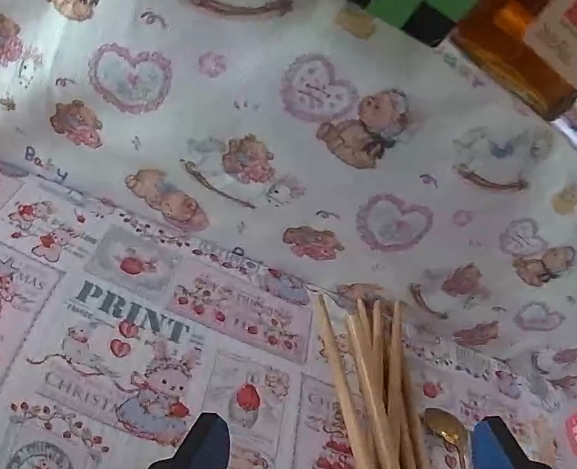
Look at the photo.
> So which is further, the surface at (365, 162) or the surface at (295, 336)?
Seen from the camera, of the surface at (365, 162) and the surface at (295, 336) the further one is the surface at (295, 336).
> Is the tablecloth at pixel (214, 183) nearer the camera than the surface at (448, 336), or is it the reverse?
From the camera's viewpoint, the closer of the tablecloth at pixel (214, 183) and the surface at (448, 336) is the tablecloth at pixel (214, 183).
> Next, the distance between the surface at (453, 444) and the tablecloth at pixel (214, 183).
The actual distance between the surface at (453, 444) and the tablecloth at pixel (214, 183) is close to 18.3 cm.
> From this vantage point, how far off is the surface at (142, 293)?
Along the camera's viewing axis, the surface at (142, 293) is 18.1 cm out.
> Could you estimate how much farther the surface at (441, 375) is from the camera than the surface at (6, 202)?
Relative to the surface at (6, 202), the surface at (441, 375) is further back by 5.0 cm.
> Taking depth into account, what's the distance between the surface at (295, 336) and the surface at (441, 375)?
The distance of the surface at (295, 336) from the surface at (441, 375) is about 9.8 cm.
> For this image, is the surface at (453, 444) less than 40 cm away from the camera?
Yes
